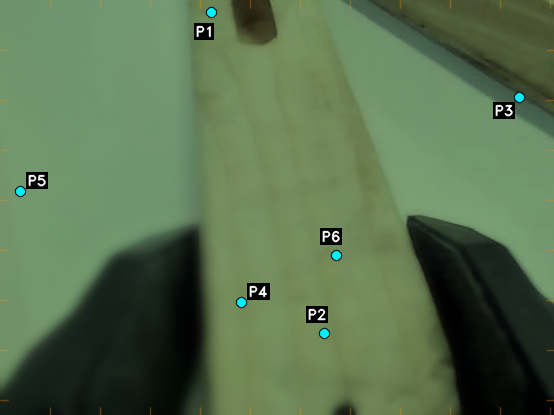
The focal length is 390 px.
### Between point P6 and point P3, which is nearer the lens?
point P6

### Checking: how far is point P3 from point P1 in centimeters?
9.6

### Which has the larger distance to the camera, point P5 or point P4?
point P5

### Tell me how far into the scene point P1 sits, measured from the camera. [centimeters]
11.8

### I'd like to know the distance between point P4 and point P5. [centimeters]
8.0

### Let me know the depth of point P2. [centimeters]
6.8

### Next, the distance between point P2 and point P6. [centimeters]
1.5

